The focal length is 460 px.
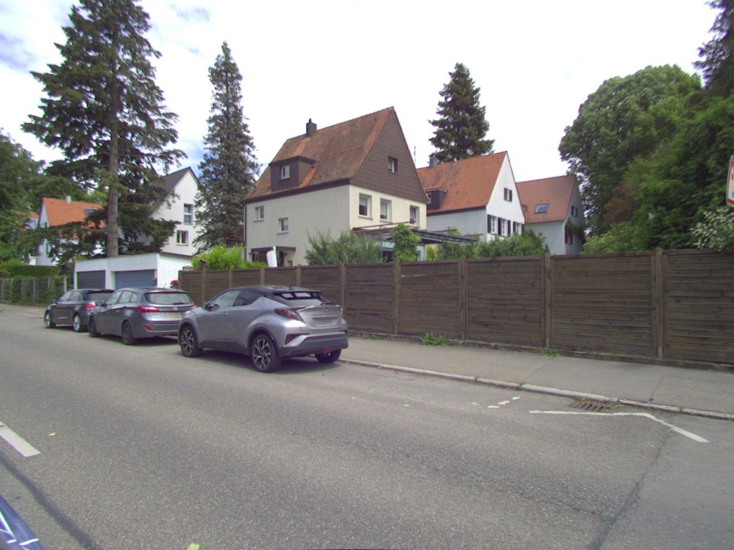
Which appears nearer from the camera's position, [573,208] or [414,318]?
[414,318]

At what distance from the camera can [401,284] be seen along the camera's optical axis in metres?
11.5

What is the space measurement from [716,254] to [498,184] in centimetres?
2964

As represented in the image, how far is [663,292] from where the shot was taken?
7.93m

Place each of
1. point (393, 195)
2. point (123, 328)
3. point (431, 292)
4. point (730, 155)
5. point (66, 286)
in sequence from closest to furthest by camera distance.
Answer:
point (730, 155) → point (431, 292) → point (123, 328) → point (393, 195) → point (66, 286)

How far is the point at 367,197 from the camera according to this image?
25595 mm

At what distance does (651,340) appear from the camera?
8044 mm

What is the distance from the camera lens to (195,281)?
18.0m

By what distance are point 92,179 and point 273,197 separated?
1640 centimetres

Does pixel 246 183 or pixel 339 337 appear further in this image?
pixel 246 183

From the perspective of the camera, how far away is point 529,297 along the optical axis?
9439 millimetres

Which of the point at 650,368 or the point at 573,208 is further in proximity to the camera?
the point at 573,208

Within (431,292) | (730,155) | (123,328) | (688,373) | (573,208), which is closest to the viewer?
(688,373)

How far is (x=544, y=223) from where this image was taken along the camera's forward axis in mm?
45078

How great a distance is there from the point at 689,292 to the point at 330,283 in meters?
8.38

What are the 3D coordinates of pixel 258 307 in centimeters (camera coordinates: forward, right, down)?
(826, -196, 58)

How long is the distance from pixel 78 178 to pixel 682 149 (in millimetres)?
40825

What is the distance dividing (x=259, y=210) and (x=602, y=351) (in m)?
24.2

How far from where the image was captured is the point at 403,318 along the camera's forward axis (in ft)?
37.6

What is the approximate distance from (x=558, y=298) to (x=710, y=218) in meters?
2.80

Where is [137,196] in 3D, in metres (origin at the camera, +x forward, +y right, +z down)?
(34.92, -17.77, -5.89)

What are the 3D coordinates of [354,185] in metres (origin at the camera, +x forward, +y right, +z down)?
(24.39, -0.65, -4.64)

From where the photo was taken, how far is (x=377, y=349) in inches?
418
